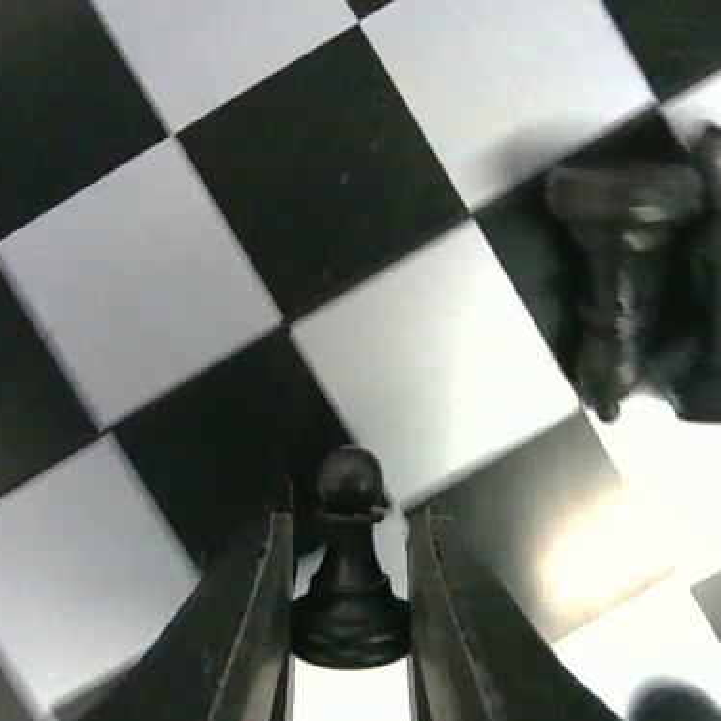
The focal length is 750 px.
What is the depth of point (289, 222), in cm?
10.9
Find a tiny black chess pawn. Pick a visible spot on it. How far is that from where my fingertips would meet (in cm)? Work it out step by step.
Where the fingertips would meet: at (352, 563), depth: about 9.5 cm
Tiny black chess pawn: at (347, 624), depth: about 8.5 cm
Ahead = object depth - fingertip depth = 8.5 - 9.5 = -1.0 cm
Right of the fingertips: about -0.1 cm
Down from the fingertips: about 0.3 cm
Distance = sqrt(ahead^2 + right^2 + down^2) = sqrt((-1.0)^2 + (-0.1)^2 + 0.3^2) = 1.0 cm
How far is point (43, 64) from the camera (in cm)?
10.9
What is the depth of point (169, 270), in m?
0.110
